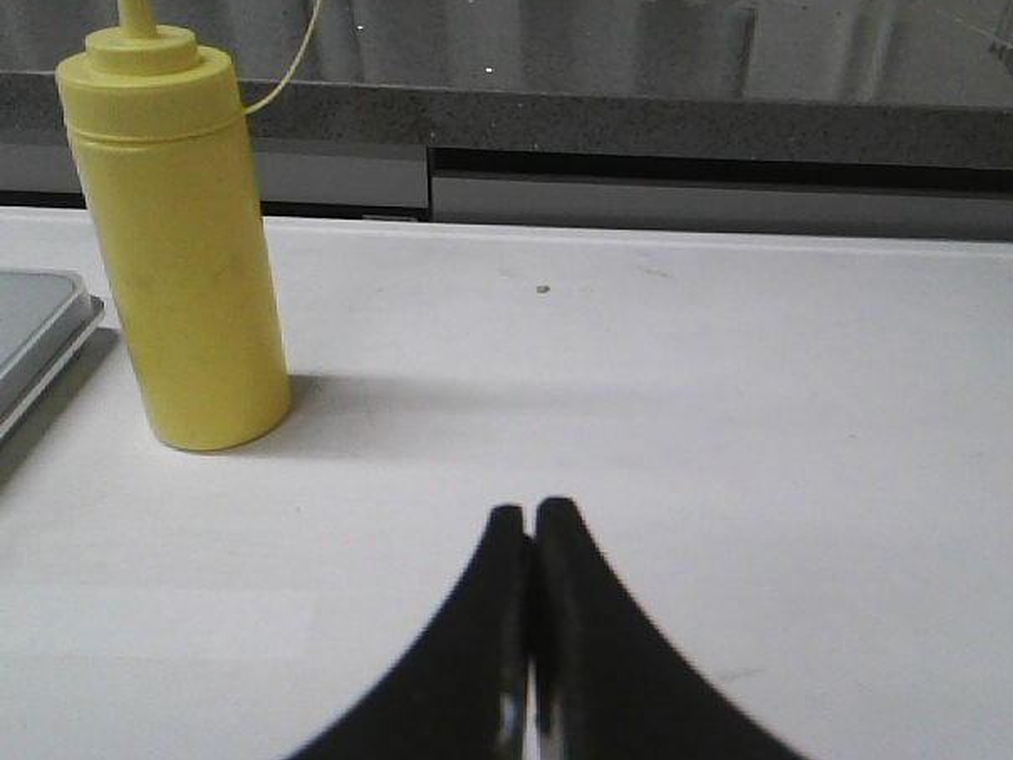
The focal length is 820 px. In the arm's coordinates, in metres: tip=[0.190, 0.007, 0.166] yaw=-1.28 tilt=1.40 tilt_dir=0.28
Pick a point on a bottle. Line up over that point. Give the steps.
Bottle: pixel (158, 136)
Spot straight below the gripper: below the image
Gap right in the image ~ -0.132 m
Gap up in the image ~ 0.200 m
Image right, in the arm's axes = (cos(yaw), sin(yaw)) = (cos(-1.28), sin(-1.28)) = (0.287, -0.958)
Image up, in the arm's axes = (-sin(yaw), cos(yaw)) = (0.958, 0.287)
Move = gap right * image right + gap up * image up = -0.132 * (0.287, -0.958) + 0.200 * (0.958, 0.287) = (0.154, 0.184) m
New position = tip + move = (0.190, 0.007) + (0.154, 0.184) = (0.344, 0.191) m
Length of the move = sqrt(0.154**2 + 0.184**2) = 0.240 m
Lined up already (within 0.02 m)? 0.240 >= 0.02, so no
